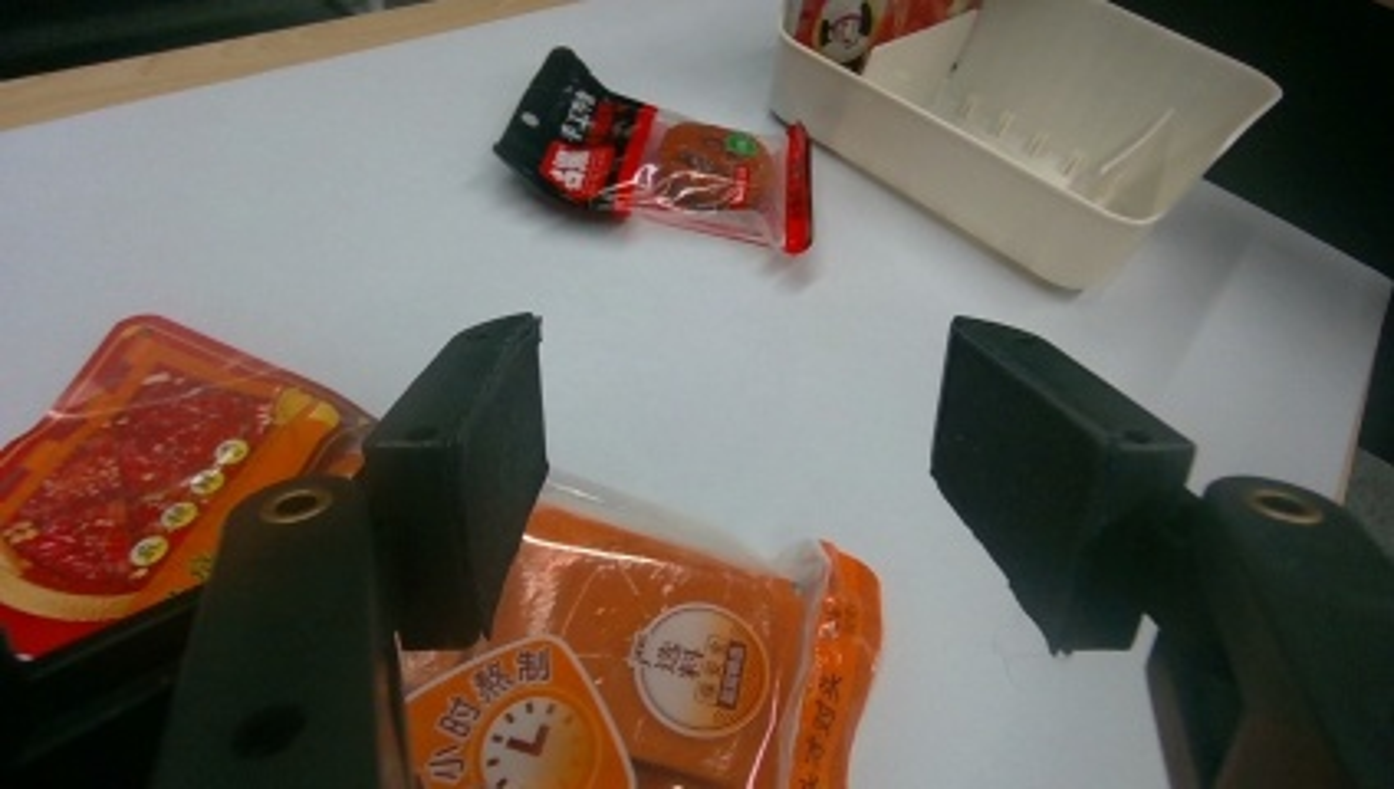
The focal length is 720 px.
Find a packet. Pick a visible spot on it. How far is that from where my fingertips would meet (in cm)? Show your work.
Where the fingertips would meet: pixel (728, 364), depth ≈ 10.8 cm
Packet: pixel (623, 156), depth ≈ 34.6 cm
Forward = object depth - fingertip depth = 34.6 - 10.8 = 23.8 cm
Right of the fingertips ≈ -4.1 cm
Down from the fingertips ≈ -11.2 cm
Straight-line distance = √(forward² + right² + down²) = √(23.8² + (-4.1)² + (-11.2)²) = 26.6 cm
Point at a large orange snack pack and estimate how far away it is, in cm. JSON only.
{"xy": [669, 672], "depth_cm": 18.5}
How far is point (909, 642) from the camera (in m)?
0.230
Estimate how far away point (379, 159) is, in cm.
33.4
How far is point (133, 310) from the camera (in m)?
0.252
